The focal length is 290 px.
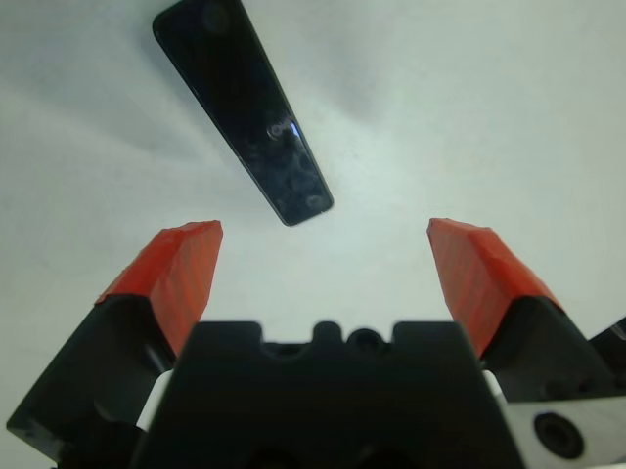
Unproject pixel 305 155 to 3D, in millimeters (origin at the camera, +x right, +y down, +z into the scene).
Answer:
(-7, -39, 118)

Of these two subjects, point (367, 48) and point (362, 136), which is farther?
point (362, 136)

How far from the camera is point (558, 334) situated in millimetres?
64

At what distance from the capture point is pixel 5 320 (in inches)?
7.22

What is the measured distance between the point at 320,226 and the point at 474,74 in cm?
10.0

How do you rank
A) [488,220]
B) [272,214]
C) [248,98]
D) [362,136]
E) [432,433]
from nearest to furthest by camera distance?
1. [432,433]
2. [248,98]
3. [362,136]
4. [272,214]
5. [488,220]

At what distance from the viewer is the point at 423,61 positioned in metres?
0.116

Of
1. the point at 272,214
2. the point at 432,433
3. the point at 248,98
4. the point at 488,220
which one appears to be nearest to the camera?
the point at 432,433

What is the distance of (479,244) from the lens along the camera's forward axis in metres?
0.089

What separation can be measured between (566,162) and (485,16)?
0.327ft

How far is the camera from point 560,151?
156 millimetres

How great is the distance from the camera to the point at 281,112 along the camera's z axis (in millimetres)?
105

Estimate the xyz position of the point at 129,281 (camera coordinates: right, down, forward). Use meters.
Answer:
(-0.049, 0.007, 0.074)

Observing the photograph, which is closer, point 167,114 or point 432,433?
point 432,433

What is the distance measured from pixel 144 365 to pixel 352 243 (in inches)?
5.05

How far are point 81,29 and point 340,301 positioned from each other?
0.194 m

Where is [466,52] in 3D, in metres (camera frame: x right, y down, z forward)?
(0.058, -0.081, 0.116)

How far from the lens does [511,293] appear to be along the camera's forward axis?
0.073 m

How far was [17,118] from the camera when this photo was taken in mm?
107

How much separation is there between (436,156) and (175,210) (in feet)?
0.439

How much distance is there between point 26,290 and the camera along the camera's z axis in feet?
0.551

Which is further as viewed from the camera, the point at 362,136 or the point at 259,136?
the point at 362,136

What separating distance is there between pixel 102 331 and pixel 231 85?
0.271ft
